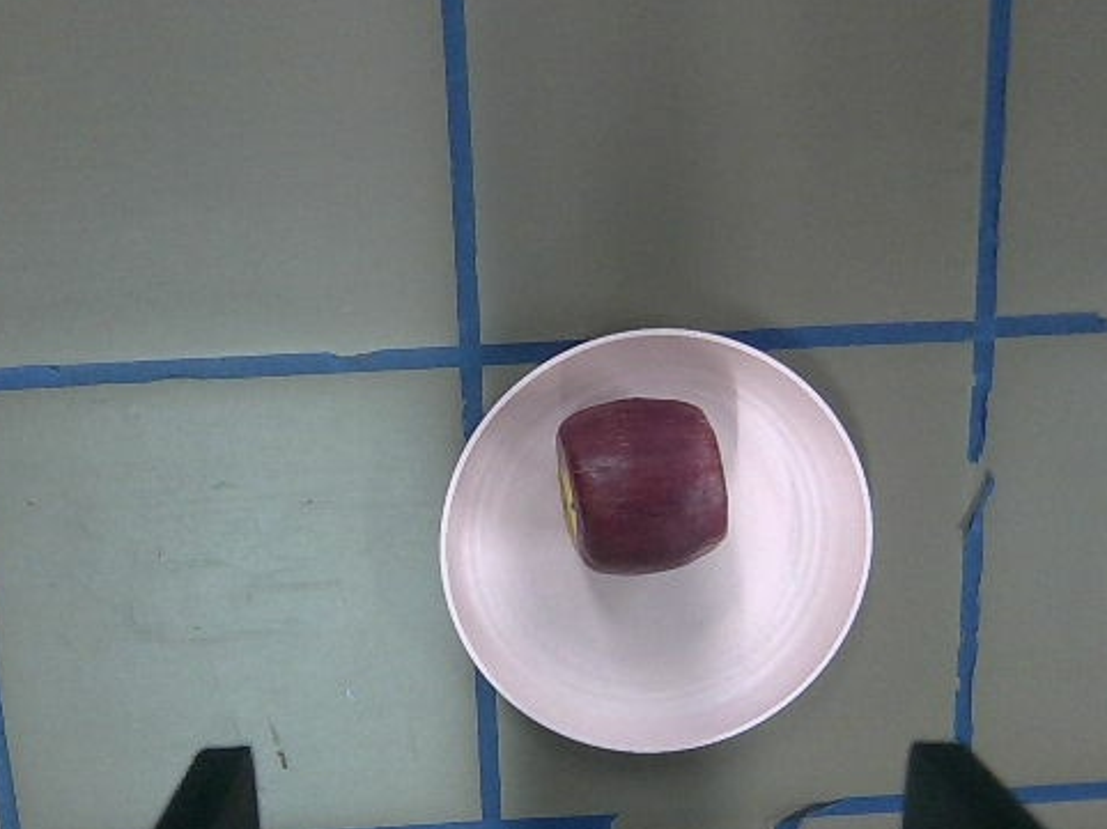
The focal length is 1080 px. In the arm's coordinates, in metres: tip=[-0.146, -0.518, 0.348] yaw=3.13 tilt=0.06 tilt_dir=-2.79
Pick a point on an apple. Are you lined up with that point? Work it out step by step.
Apple: at (644, 481)
Where the gripper would land: (502, 460)
Error right in the picture ≈ 0.054 m
Error up in the picture ≈ 0.000 m
Picture right, in the arm's axes = (cos(yaw), sin(yaw)) = (cos(3.13), sin(3.13)) = (-1.000, 0.012)
Picture up, in the arm's axes = (-sin(yaw), cos(yaw)) = (-0.012, -1.000)
Move = error right × picture right + error up × picture up = 0.054 × (-1.000, 0.012) + 0.000 × (-0.012, -1.000) = (-0.054, 0.001) m
Goal = tip + move = (-0.146, -0.518) + (-0.054, 0.001) = (-0.200, -0.517) m
Distance to move = √((-0.054)² + 0.001²) = 0.054 m
Lined up (within 0.02 m)? 0.054 ≥ 0.02, so no
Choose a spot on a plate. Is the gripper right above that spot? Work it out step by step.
Plate: at (669, 662)
Where the gripper would land: (502, 460)
Error right in the picture ≈ 0.079 m
Error up in the picture ≈ -0.102 m
Picture right, in the arm's axes = (cos(yaw), sin(yaw)) = (cos(3.13), sin(3.13)) = (-1.000, 0.012)
Picture up, in the arm's axes = (-sin(yaw), cos(yaw)) = (-0.012, -1.000)
Move = error right × picture right + error up × picture up = 0.079 × (-1.000, 0.012) + (-0.102) × (-0.012, -1.000) = (-0.078, 0.103) m
Goal = tip + move = (-0.146, -0.518) + (-0.078, 0.103) = (-0.224, -0.415) m
Distance to move = √((-0.078)² + 0.103²) = 0.129 m
Lined up (within 0.02 m)? 0.129 ≥ 0.02, so no
